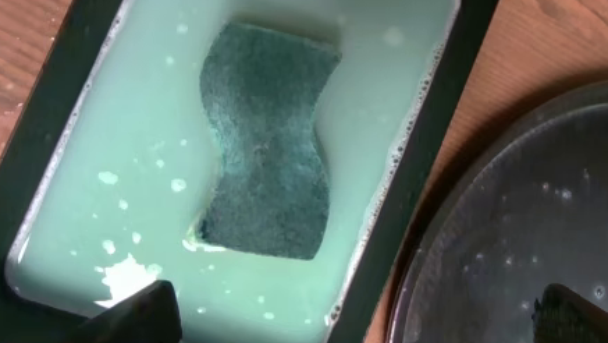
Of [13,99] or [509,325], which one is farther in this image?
[509,325]

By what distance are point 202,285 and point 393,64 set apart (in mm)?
165

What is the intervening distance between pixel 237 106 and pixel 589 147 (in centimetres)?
23.1

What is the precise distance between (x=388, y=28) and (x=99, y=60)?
15.8 centimetres

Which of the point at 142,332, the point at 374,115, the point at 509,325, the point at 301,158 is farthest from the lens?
the point at 509,325

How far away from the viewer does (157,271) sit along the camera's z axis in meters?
0.26

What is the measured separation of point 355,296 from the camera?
0.27 metres

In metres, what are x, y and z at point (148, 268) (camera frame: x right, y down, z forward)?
(-0.082, 0.051, 0.256)

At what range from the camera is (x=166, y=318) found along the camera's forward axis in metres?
0.10

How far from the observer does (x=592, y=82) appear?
0.929 ft

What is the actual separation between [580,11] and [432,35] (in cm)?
11.3

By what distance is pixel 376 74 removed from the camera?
0.26 meters

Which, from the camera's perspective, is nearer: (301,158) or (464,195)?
(301,158)

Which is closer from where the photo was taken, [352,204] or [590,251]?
[352,204]

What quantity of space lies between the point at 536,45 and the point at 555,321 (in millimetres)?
246

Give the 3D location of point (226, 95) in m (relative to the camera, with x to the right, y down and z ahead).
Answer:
(-0.038, -0.038, 0.227)

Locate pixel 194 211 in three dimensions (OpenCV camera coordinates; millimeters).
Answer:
(-59, 21, 256)

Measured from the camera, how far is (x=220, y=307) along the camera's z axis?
0.26m

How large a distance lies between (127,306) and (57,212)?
189 millimetres

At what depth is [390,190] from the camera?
0.27 m

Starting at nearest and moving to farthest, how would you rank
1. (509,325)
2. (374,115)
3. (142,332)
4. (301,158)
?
(142,332)
(301,158)
(374,115)
(509,325)

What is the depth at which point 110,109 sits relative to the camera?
0.25 metres

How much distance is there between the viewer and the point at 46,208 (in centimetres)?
24.7
